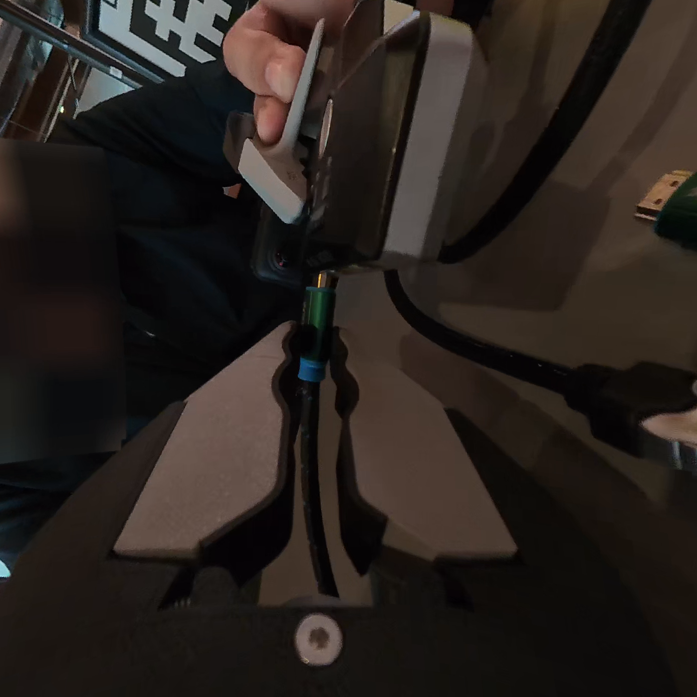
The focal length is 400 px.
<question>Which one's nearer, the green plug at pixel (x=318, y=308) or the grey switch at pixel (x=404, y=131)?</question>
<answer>The grey switch.</answer>
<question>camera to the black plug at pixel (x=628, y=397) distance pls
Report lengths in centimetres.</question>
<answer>10 cm.</answer>
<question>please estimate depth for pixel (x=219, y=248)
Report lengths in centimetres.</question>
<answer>40 cm.</answer>
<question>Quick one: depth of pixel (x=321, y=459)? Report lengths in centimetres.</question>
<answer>24 cm.</answer>
